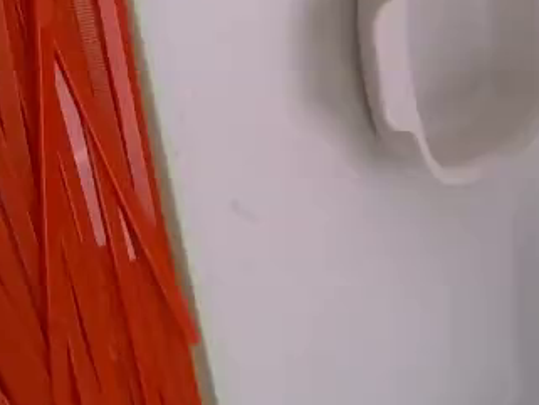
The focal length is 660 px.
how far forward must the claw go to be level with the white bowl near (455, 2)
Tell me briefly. Estimated 0.345 m.
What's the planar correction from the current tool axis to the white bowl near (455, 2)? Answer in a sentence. It's 0.102 m to the right and 0.039 m down in the gripper's frame.
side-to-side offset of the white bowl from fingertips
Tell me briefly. For the white bowl: 0.102 m to the right.
